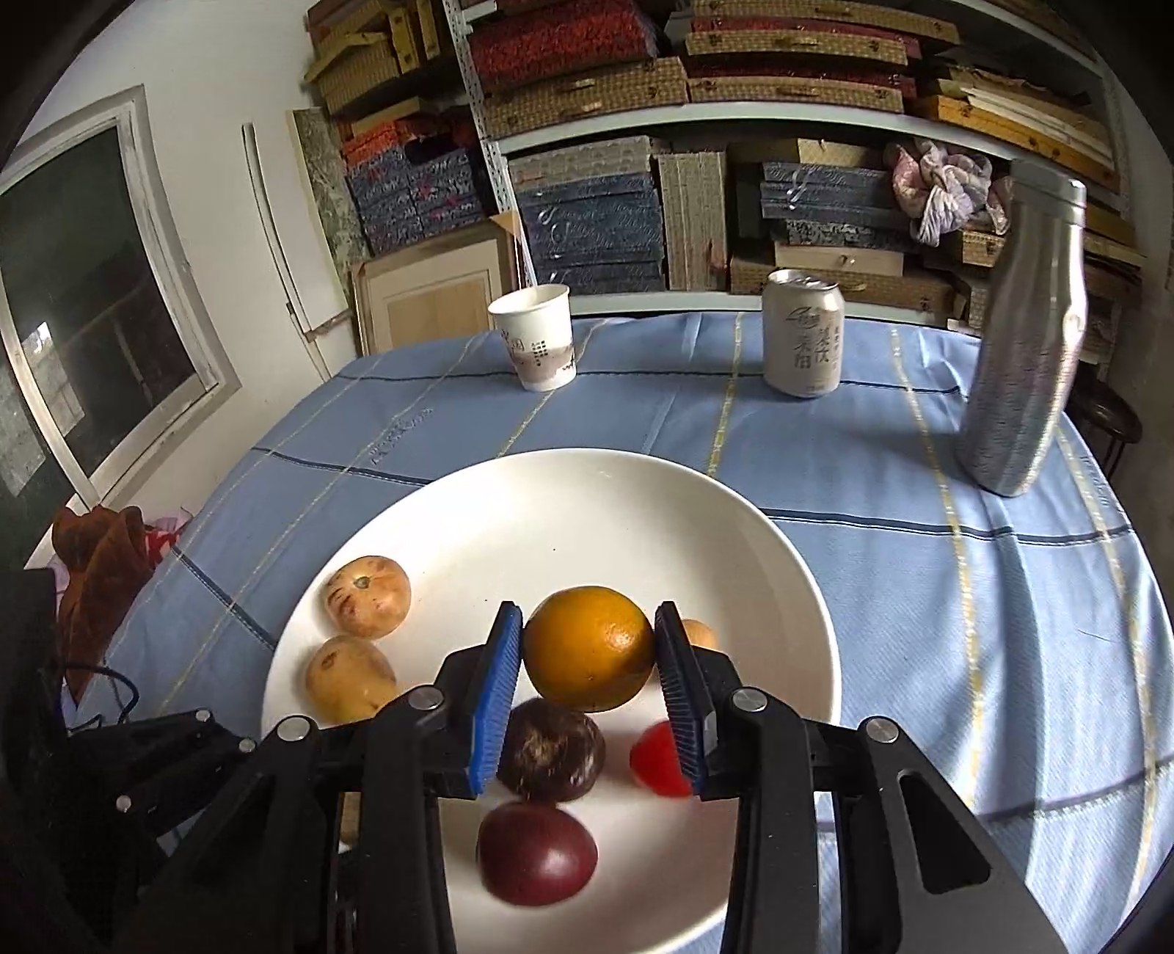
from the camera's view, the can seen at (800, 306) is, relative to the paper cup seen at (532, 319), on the right.
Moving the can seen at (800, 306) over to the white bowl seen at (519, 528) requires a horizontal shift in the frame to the left.
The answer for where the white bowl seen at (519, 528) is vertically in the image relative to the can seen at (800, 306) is down.
